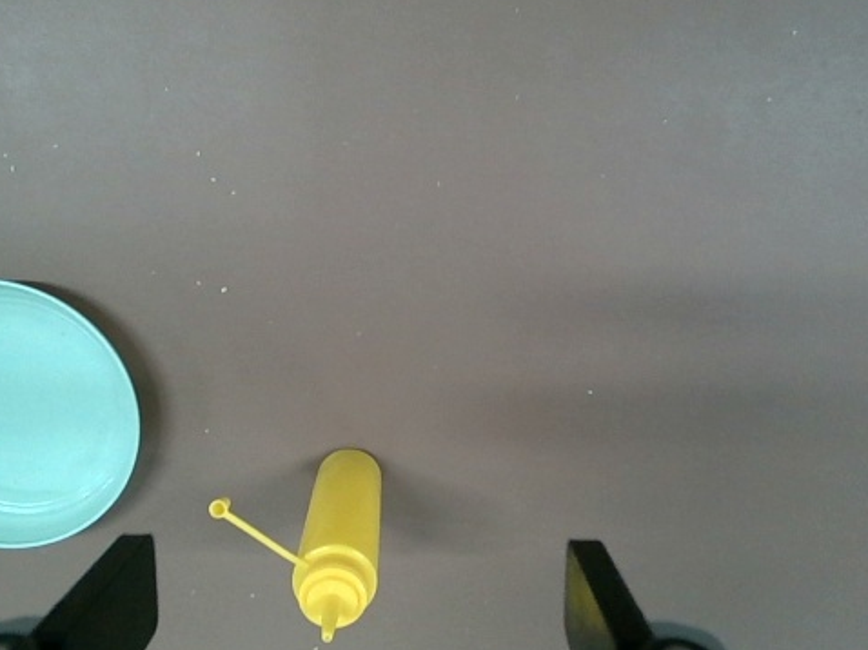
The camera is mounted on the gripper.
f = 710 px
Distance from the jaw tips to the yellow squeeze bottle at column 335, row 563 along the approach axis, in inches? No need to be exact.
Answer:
Roughly 8in
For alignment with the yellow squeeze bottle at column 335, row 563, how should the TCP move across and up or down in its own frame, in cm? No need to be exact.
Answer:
Left 3cm; down 11cm
